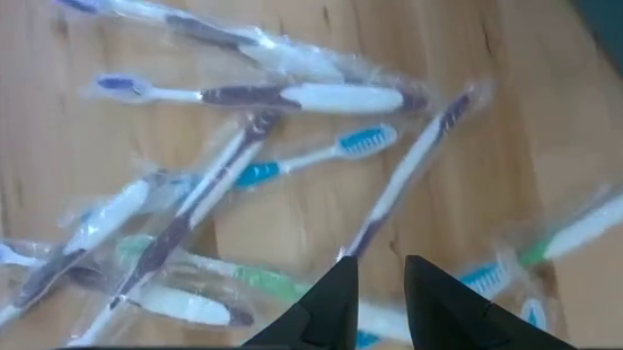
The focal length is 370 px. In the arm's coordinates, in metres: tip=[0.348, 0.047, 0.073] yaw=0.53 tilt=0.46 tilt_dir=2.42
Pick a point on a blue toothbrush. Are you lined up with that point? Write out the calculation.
Blue toothbrush: at (367, 141)
Where the gripper would land: (398, 252)
Error right in the picture ≈ -0.014 m
Error up in the picture ≈ 0.056 m
Picture right, in the arm's axes = (cos(yaw), sin(yaw)) = (cos(0.53), sin(0.53)) = (0.863, 0.506)
Picture up, in the arm's axes = (-sin(yaw), cos(yaw)) = (-0.506, 0.863)
Move = error right × picture right + error up × picture up = -0.014 × (0.863, 0.506) + 0.056 × (-0.506, 0.863) = (-0.040, 0.041) m
Target = tip + move = (0.348, 0.047) + (-0.040, 0.041) = (0.308, 0.088) m
Length of the move = √((-0.040)² + 0.041²) = 0.057 m
Lined up (within 0.02 m)? 0.057 ≥ 0.02, so no
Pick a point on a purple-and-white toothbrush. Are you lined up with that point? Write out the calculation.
Purple-and-white toothbrush: at (472, 101)
Where the gripper would land: (398, 252)
Error right in the picture ≈ 0.040 m
Error up in the picture ≈ 0.081 m
Picture right, in the arm's axes = (cos(yaw), sin(yaw)) = (cos(0.53), sin(0.53)) = (0.863, 0.506)
Picture up, in the arm's axes = (-sin(yaw), cos(yaw)) = (-0.506, 0.863)
Move = error right × picture right + error up × picture up = 0.040 × (0.863, 0.506) + 0.081 × (-0.506, 0.863) = (-0.006, 0.090) m
Target = tip + move = (0.348, 0.047) + (-0.006, 0.090) = (0.342, 0.137) m
Length of the move = √((-0.006)² + 0.090²) = 0.090 m
Lined up (within 0.02 m)? 0.090 ≥ 0.02, so no
